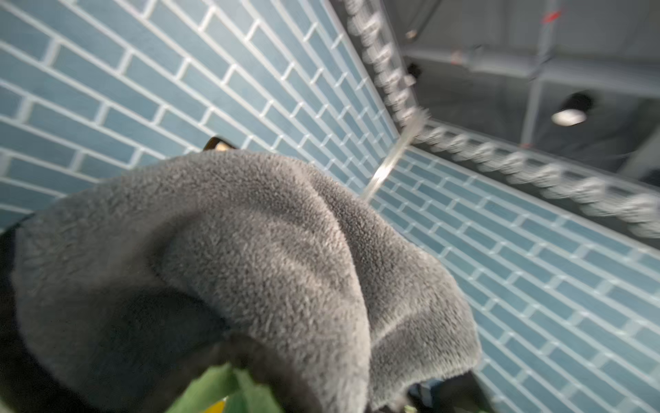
Of the spot at (120, 100) and the spot at (506, 268), is the latter farther from the camera?
A. Yes
B. No
Answer: A
Which of the spot at (107, 140) and the spot at (588, 182) is at the greater distance from the camera?
A. the spot at (107, 140)
B. the spot at (588, 182)
Answer: B
How far off is the spot at (162, 63) from whoever took this picture?
A. 174 millimeters
B. 346 millimeters
C. 687 millimeters
D. 88 millimeters
Answer: B
Which is further off, the spot at (424, 150) or the spot at (290, 55)?
A. the spot at (424, 150)
B. the spot at (290, 55)
Answer: A
distance from the spot at (107, 140) to the spot at (290, 55)?
A. 345 millimeters
B. 236 millimeters
Answer: A
